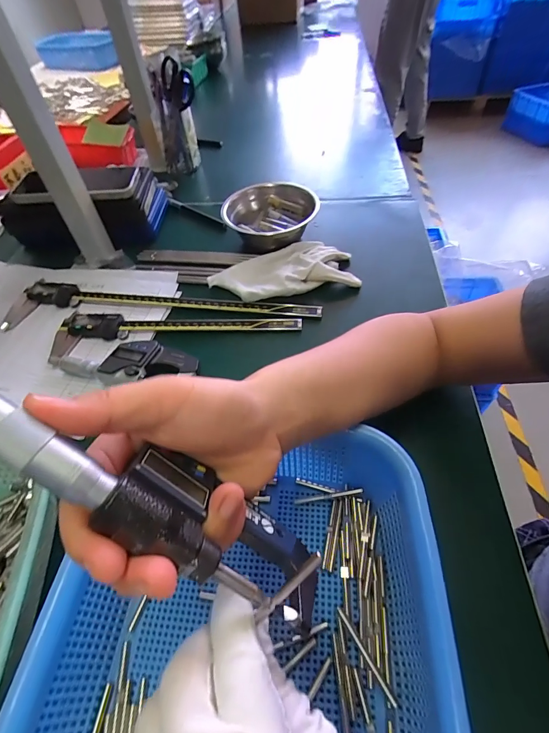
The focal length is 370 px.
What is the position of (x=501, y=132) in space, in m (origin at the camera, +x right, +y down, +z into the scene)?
(1.269, -1.310, 2.053)

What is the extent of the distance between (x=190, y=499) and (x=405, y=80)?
2.361m

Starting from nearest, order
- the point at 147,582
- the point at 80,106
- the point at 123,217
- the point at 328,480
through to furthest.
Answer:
the point at 147,582, the point at 328,480, the point at 123,217, the point at 80,106

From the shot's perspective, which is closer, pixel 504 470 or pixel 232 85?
pixel 504 470

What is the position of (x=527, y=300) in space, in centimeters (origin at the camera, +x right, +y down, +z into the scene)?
(16.7, -4.4, 24.3)

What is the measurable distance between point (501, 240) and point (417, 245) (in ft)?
5.116

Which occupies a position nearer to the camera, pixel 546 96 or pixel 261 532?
pixel 261 532

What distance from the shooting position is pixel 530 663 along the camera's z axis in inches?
13.00

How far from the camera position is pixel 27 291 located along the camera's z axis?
468mm

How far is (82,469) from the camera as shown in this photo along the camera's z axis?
13.6cm

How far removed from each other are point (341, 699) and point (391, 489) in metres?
0.124

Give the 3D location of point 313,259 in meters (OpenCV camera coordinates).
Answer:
(0.048, -0.131, 0.450)

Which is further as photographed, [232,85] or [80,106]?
[232,85]

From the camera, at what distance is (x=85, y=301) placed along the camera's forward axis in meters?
0.456

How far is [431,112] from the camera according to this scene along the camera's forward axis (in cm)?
213.3

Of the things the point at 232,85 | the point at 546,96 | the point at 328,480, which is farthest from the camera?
the point at 546,96

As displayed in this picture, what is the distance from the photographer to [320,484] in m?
0.296

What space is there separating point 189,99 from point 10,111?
0.286 meters

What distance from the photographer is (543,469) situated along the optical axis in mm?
892

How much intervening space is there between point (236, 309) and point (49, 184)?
0.821 feet

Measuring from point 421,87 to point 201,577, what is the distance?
8.372ft

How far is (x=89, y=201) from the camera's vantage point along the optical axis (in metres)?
0.449

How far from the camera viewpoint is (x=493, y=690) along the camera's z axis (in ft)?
1.068
